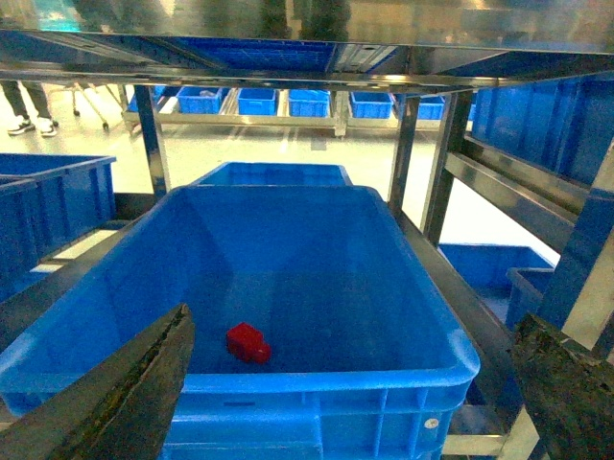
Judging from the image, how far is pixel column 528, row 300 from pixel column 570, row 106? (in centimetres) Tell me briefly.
They're about 35.6 centimeters apart.
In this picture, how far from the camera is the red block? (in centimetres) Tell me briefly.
It's 47.7 centimeters away.
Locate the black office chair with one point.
No black office chair in view, so I can't say.
